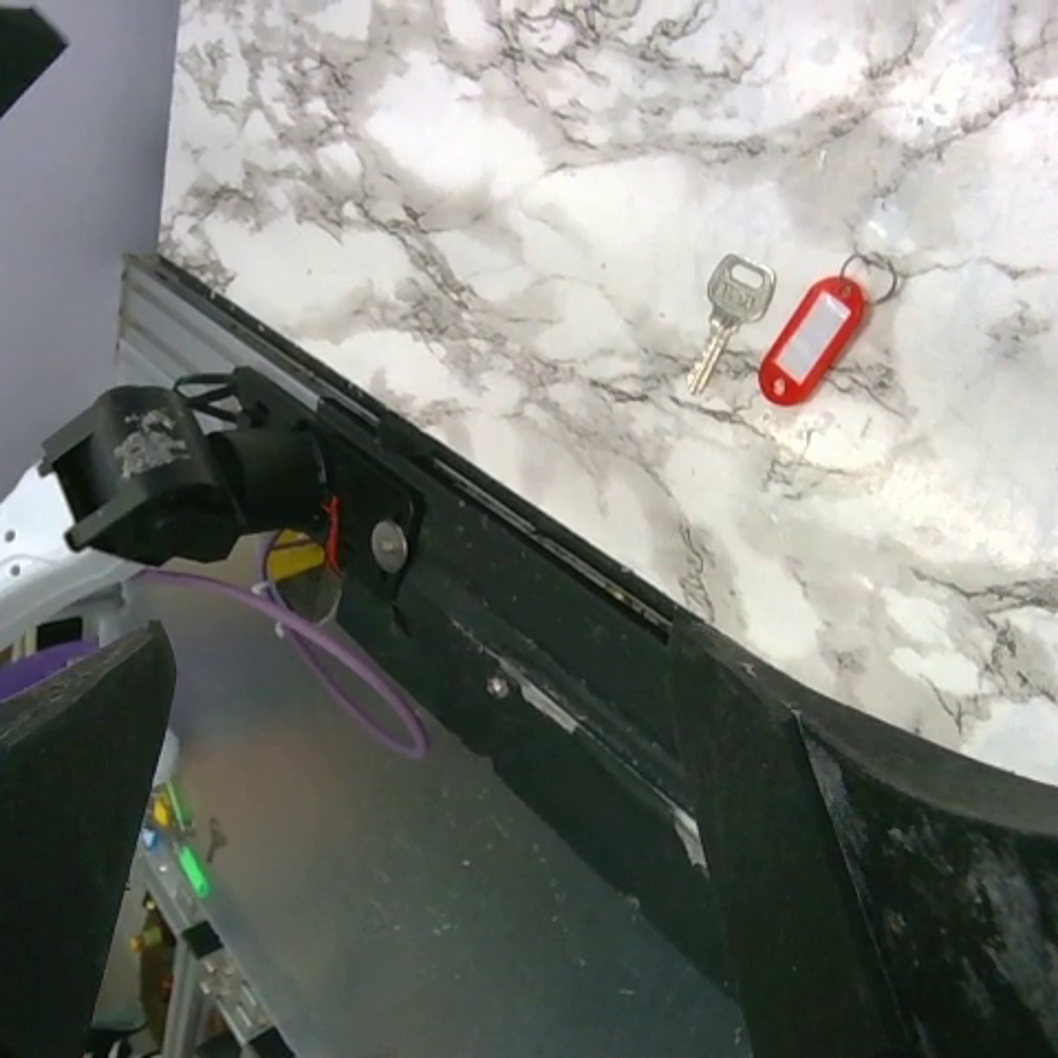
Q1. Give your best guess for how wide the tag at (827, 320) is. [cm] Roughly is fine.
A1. 2

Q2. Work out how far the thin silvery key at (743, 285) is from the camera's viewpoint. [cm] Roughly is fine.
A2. 32

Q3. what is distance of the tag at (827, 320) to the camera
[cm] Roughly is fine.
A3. 30

